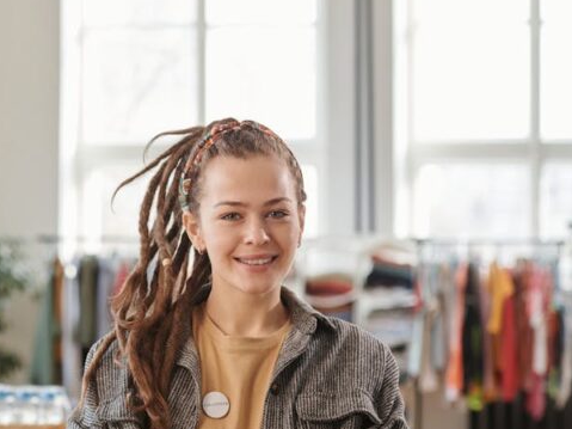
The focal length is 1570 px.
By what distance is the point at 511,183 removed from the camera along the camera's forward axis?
9.27m

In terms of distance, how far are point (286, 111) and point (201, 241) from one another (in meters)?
7.26

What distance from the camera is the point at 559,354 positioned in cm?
812

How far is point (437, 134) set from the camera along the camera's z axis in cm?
930

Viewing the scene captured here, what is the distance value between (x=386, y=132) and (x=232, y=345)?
22.9 ft

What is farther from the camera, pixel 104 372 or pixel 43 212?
pixel 43 212

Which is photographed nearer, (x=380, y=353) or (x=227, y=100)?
(x=380, y=353)

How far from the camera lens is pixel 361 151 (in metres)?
8.94

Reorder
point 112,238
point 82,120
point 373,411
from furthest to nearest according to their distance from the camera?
point 82,120, point 112,238, point 373,411

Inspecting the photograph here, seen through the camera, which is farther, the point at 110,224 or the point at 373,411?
the point at 110,224

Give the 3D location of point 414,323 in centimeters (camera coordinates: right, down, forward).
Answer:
(66, 56, 815)

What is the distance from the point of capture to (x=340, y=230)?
896 centimetres

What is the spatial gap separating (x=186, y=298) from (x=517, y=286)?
6.11 metres

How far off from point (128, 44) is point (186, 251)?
729 cm

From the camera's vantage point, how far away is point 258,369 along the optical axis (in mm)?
2052

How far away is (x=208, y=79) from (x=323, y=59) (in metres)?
0.69

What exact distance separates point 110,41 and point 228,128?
7385mm

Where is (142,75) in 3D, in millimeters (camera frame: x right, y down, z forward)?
(-848, -820, 9317)

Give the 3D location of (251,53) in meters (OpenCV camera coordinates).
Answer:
(-0.21, -0.95, 9.33)

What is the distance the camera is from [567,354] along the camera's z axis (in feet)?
26.5

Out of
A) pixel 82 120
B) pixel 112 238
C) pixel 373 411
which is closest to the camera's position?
pixel 373 411

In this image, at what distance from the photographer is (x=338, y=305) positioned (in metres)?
8.26

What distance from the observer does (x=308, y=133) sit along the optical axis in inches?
365
